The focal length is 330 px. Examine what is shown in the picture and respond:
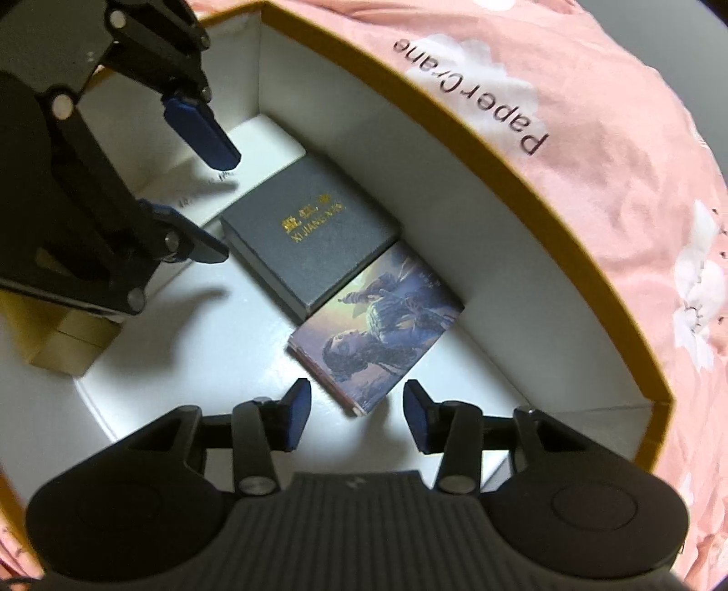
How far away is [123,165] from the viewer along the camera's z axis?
0.151 metres

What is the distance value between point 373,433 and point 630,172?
27.8 centimetres

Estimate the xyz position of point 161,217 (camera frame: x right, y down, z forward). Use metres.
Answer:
(-0.070, -0.032, 0.104)

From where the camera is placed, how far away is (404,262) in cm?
19.4

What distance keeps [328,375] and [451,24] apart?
341mm

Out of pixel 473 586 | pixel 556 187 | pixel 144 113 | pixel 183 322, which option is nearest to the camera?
pixel 473 586

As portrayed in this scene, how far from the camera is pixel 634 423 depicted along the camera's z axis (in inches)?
4.72

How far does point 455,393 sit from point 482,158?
14.1 centimetres

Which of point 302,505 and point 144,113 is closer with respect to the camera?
point 302,505

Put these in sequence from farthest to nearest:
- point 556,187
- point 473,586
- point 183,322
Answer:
point 556,187 > point 183,322 > point 473,586

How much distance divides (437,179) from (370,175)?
0.047 m

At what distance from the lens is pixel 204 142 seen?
131mm

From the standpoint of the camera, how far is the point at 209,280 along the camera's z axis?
19.1 cm

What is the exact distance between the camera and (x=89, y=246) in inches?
2.83

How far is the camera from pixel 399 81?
0.382 ft

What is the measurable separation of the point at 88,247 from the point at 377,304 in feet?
0.468

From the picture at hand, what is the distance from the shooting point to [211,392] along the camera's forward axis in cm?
17.6

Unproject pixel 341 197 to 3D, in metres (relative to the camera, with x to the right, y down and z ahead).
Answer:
(-0.009, -0.062, 0.187)

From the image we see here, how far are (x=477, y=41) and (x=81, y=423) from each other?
16.74 inches

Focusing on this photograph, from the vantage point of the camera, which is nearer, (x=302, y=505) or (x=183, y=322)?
(x=302, y=505)

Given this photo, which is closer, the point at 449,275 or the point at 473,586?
the point at 473,586

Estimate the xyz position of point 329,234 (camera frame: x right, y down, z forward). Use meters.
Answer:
(-0.015, -0.038, 0.180)

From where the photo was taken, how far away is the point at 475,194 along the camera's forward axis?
13.3 cm
